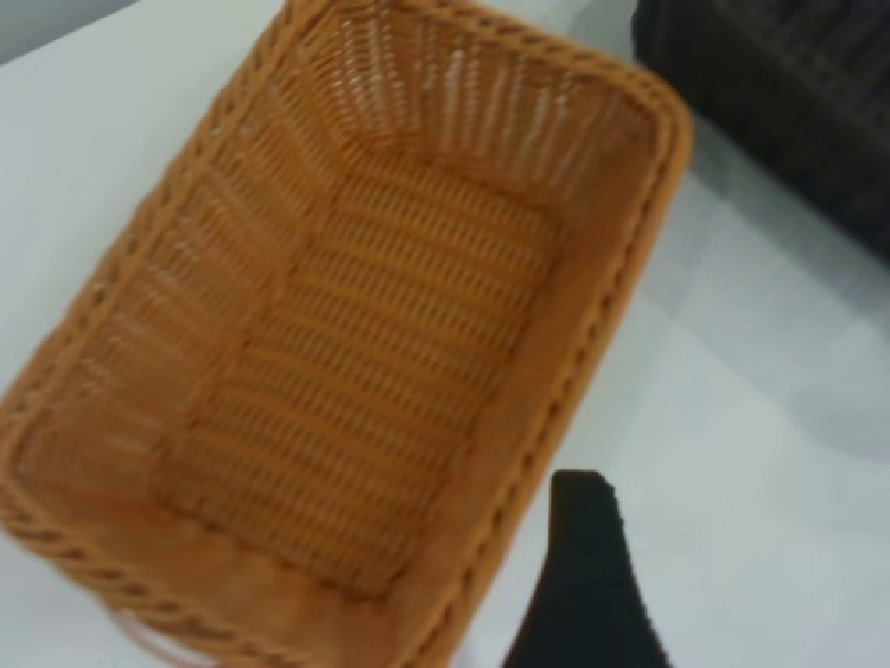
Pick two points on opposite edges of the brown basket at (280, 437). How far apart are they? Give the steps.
Actual size ~ 20.3 cm
Edges: (134, 220), (562, 431)
Size in the image = sqrt((562 - 134)**2 + (431 - 220)**2) = 477 px
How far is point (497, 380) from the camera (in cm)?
42.2
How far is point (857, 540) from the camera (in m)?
0.413
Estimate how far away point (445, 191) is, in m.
0.465
